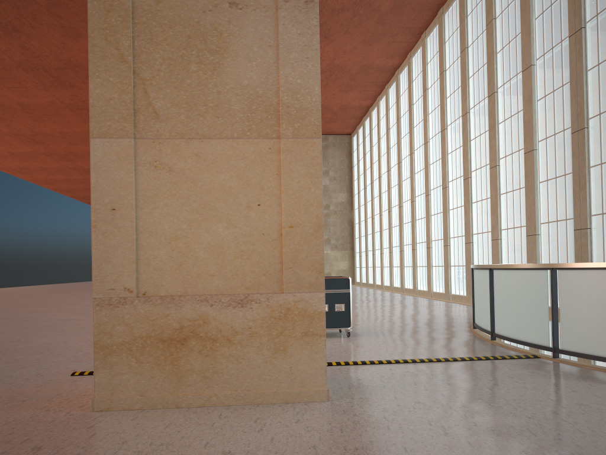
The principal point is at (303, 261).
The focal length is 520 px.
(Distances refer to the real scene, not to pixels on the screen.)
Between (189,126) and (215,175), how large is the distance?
0.73 meters

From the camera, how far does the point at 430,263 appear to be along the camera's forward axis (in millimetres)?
34643

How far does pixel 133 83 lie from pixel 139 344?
3.40m

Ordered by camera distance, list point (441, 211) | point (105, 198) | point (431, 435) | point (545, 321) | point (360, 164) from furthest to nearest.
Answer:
point (360, 164)
point (441, 211)
point (545, 321)
point (105, 198)
point (431, 435)

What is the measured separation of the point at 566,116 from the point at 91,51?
1811cm

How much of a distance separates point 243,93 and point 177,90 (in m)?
0.86

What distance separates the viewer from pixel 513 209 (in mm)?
23618

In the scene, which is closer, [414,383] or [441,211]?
[414,383]

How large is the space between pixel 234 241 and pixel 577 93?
16793 millimetres

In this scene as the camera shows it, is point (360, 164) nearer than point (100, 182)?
No

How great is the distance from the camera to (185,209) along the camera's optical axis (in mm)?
6904

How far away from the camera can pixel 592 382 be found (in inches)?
305

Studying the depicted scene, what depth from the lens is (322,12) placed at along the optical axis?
3195 cm

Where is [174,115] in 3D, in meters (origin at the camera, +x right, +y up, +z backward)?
(-1.70, 1.93, -6.91)

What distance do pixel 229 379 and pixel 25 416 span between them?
257 cm

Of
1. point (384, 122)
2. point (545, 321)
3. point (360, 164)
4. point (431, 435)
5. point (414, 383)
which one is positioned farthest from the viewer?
point (360, 164)

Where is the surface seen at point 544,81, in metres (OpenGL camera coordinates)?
(9.64, 7.19, -20.88)

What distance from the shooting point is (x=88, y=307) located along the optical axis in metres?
26.5

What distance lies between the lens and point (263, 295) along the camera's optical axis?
22.8 feet

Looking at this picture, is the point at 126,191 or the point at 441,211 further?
the point at 441,211

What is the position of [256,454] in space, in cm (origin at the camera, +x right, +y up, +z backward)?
(-45, -185, -503)

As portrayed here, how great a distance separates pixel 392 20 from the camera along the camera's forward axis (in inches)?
1308

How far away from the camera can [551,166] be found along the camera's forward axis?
2060 cm
